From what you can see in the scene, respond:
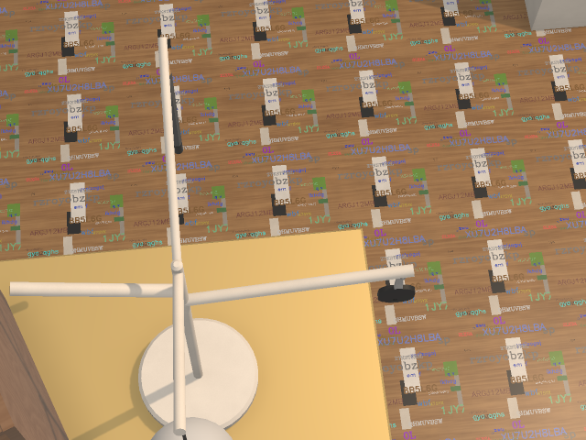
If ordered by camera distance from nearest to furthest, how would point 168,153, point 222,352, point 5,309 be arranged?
point 168,153, point 5,309, point 222,352

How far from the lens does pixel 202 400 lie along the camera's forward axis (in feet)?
3.392

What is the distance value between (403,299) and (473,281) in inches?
44.17

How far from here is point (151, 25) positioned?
219.2 centimetres

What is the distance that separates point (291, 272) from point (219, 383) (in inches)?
5.02

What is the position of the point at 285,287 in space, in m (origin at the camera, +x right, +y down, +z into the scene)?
(-0.006, 0.048, 0.854)

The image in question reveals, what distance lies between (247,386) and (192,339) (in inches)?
4.64

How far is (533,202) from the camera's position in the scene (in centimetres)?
206.2

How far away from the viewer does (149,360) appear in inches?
41.23

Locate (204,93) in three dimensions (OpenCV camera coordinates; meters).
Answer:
(-0.159, -0.227, 2.136)

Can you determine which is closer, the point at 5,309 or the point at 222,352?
the point at 5,309

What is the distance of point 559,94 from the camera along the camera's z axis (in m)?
2.148

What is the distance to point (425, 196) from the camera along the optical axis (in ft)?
6.766

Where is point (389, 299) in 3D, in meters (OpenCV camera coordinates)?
(0.073, 0.060, 0.900)

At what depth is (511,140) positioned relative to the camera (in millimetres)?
2109

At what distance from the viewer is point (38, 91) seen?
83.94 inches

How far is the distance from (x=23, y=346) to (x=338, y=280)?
310 millimetres

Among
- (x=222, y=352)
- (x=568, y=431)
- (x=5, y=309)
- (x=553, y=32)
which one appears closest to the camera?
(x=5, y=309)

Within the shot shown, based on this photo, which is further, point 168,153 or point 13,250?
point 13,250

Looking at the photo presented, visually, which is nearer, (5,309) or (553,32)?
(5,309)

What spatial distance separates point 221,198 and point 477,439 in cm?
59.2

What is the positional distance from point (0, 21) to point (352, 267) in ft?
4.284

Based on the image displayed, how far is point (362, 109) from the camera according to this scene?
212.9 cm
